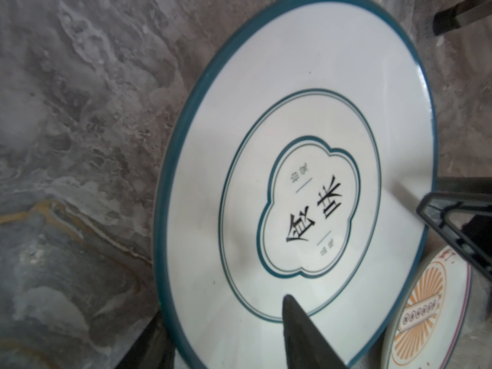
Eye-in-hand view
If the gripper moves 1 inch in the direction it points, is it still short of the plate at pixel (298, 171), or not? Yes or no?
yes
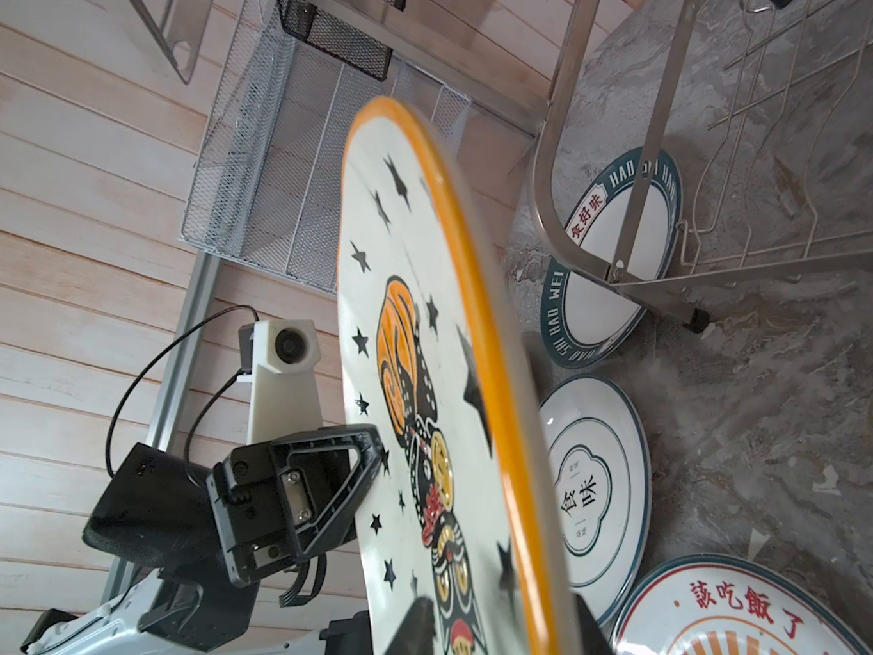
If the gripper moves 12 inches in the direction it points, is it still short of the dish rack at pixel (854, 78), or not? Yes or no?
no
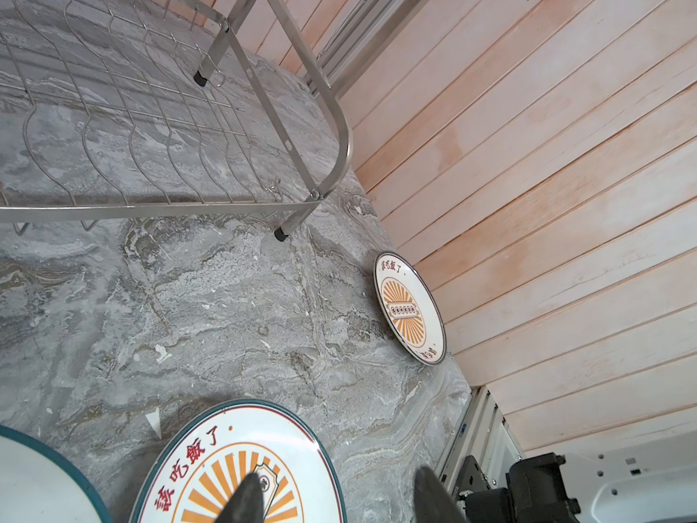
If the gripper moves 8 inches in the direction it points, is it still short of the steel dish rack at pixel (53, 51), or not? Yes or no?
yes
